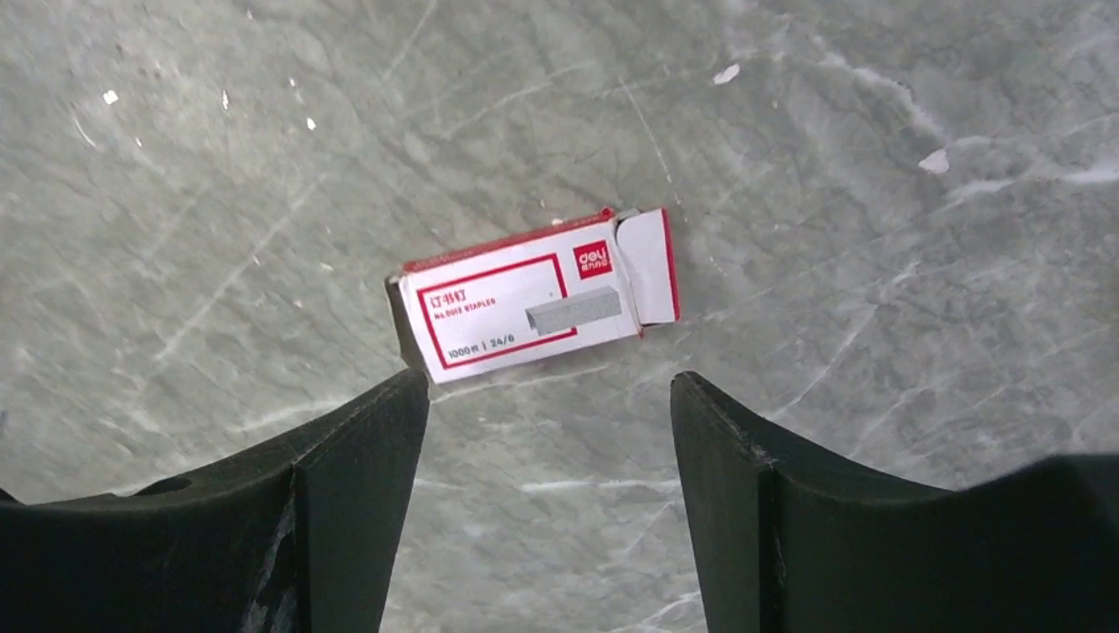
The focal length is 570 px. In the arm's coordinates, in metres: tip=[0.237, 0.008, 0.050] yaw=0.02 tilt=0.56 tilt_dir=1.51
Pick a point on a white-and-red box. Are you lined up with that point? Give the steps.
White-and-red box: pixel (533, 296)
Where the gripper would land: (547, 345)
Gap right in the picture: about -0.004 m
Gap up in the picture: about 0.016 m
Picture right, in the arm's axes = (cos(yaw), sin(yaw)) = (cos(0.02), sin(0.02)) = (1.000, 0.020)
Picture up, in the arm's axes = (-sin(yaw), cos(yaw)) = (-0.020, 1.000)
Move = gap right * picture right + gap up * picture up = -0.004 * (1.000, 0.020) + 0.016 * (-0.020, 1.000) = (-0.004, 0.016) m
New position = tip + move = (0.237, 0.008) + (-0.004, 0.016) = (0.233, 0.024) m
Distance to move = sqrt((-0.004)^2 + 0.016^2) = 0.016 m
Lined up (within 0.02 m)? 0.016 < 0.02, so yes
